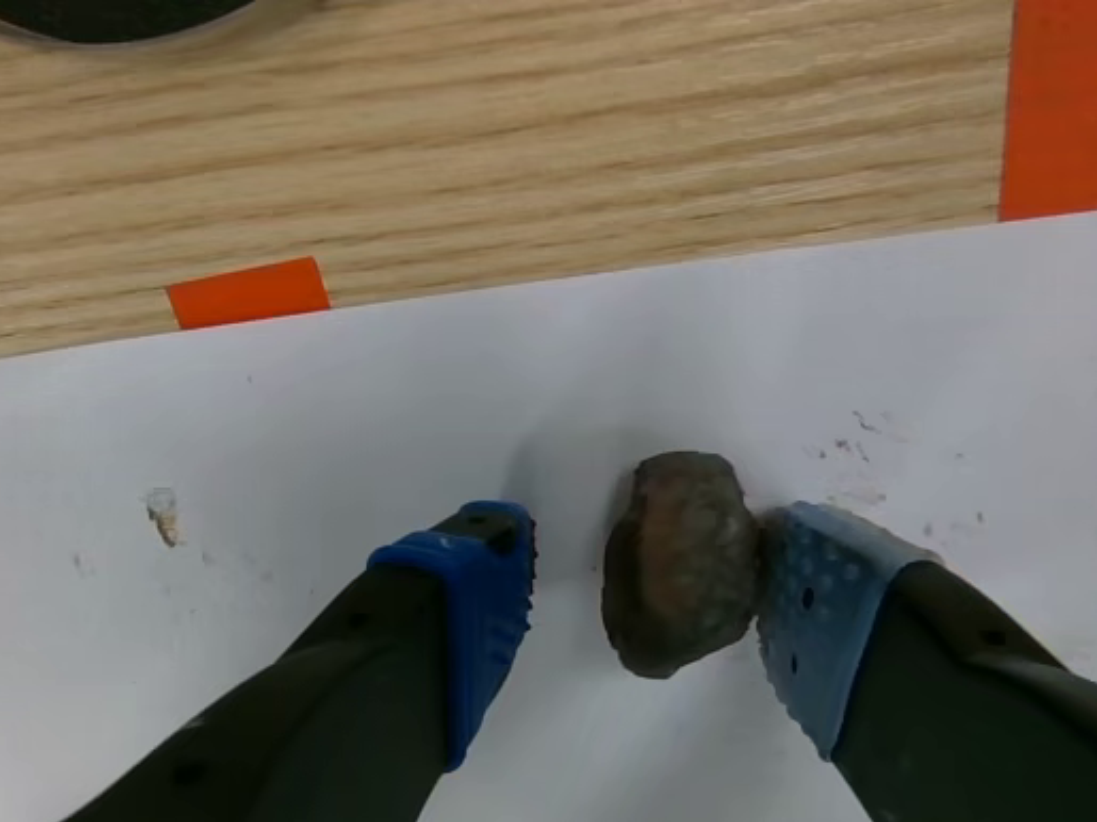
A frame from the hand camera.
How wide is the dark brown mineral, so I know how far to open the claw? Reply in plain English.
Around 2.2 cm across.
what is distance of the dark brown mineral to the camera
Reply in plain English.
Maybe 11.9 cm.
